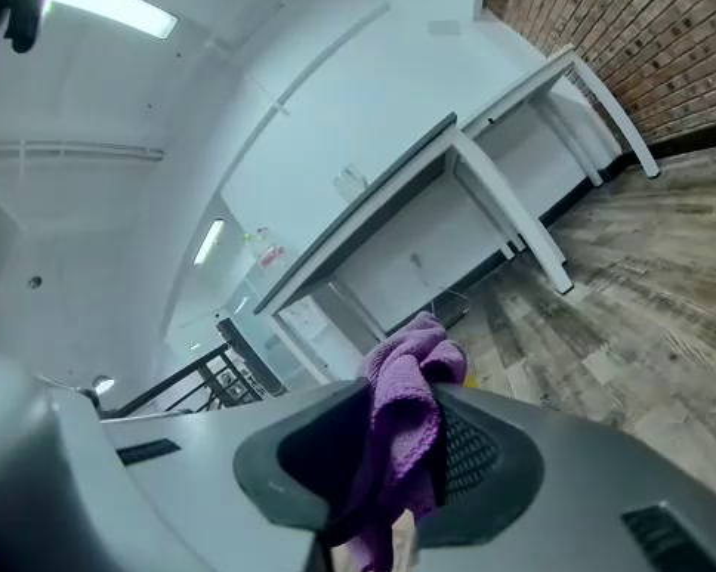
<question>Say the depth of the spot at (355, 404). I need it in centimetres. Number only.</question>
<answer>9.3</answer>
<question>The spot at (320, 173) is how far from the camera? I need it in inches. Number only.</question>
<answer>61.4</answer>
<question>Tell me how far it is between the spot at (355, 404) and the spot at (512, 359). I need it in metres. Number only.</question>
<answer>0.727</answer>
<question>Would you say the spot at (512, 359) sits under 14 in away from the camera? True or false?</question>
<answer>False.</answer>
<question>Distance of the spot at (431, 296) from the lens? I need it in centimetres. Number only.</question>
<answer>153.5</answer>
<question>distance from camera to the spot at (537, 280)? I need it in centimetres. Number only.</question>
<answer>82.4</answer>
